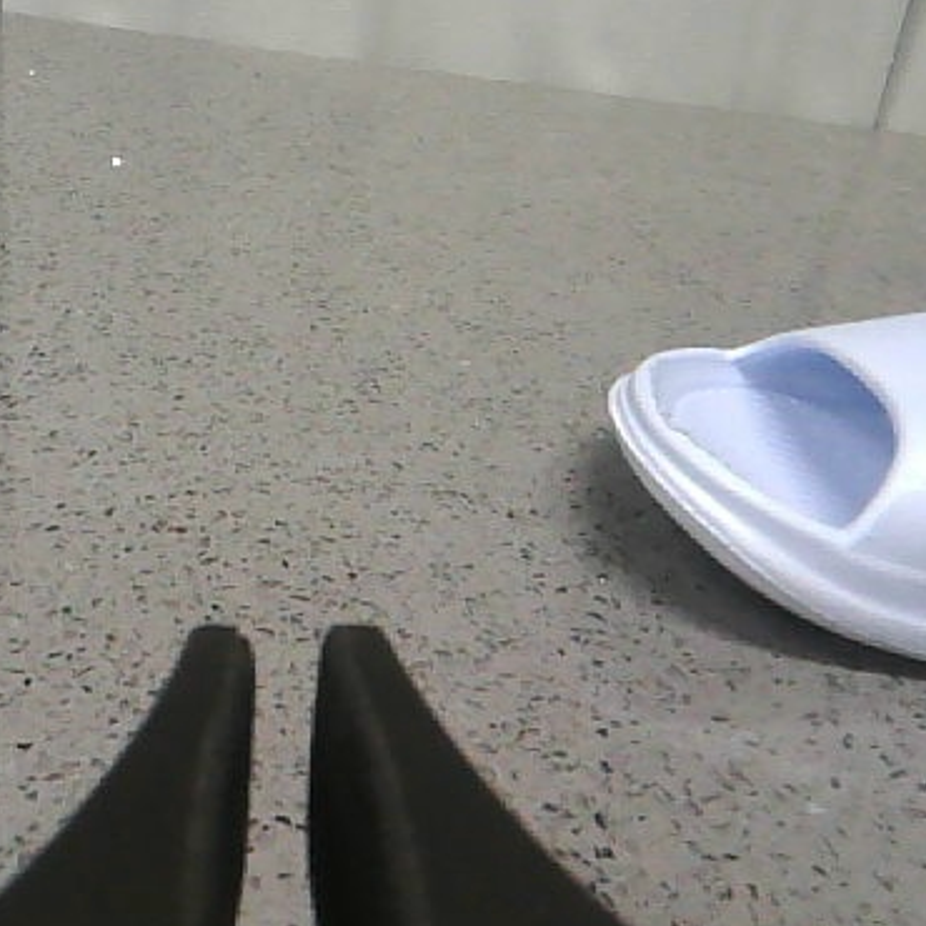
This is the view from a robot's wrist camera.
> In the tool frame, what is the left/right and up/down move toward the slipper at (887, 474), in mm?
You'd move 120 millimetres right and 35 millimetres down.
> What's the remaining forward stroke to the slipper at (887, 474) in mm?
About 124 millimetres, forward only.
